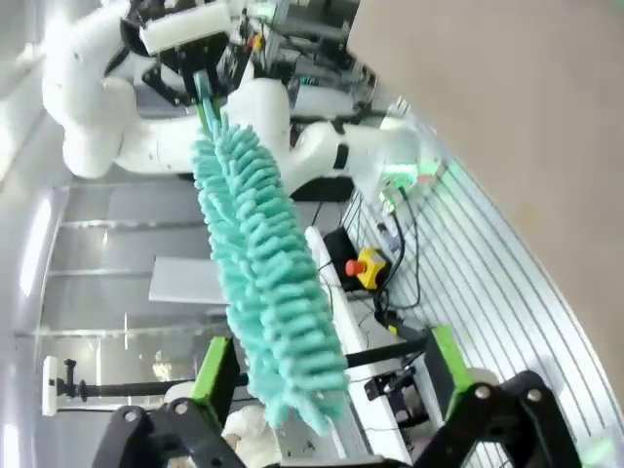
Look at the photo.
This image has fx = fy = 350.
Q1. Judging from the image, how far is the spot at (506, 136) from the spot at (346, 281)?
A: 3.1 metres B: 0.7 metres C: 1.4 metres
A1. B

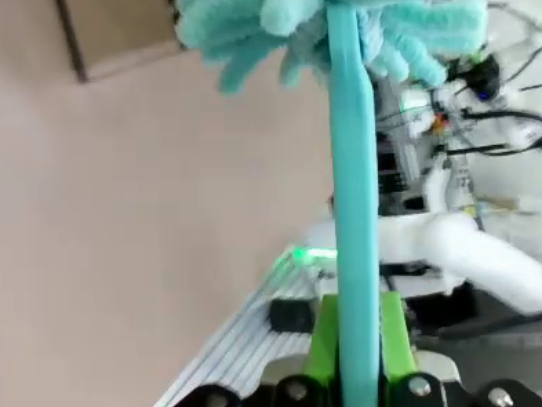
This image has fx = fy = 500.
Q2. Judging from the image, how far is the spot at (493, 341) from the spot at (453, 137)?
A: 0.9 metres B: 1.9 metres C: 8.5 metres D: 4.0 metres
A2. B

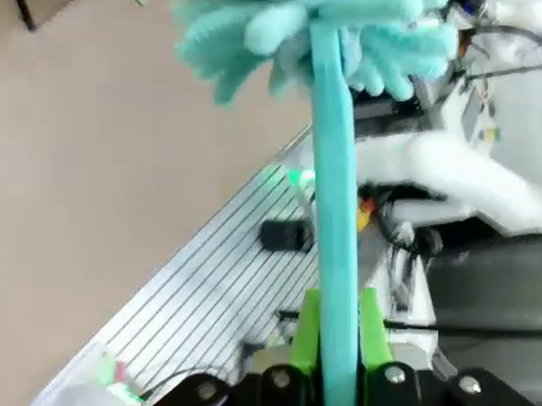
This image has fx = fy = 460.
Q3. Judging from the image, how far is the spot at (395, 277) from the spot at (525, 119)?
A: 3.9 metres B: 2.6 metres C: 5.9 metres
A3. B

